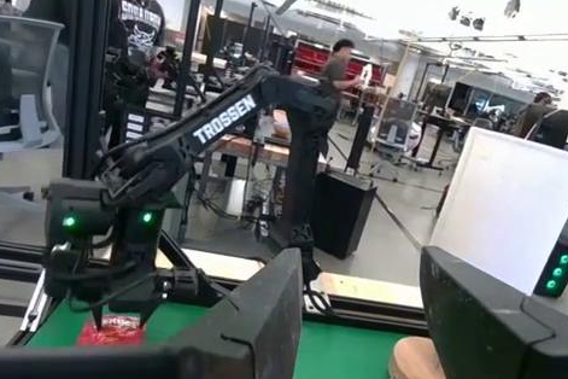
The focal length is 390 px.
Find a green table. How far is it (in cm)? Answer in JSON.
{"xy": [351, 368], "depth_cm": 63.0}
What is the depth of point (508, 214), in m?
0.494
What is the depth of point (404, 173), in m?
5.339
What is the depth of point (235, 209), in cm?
272.6
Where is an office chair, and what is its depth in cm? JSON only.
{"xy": [1, 77], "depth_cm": 176.2}
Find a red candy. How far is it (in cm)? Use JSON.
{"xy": [117, 332], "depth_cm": 54.7}
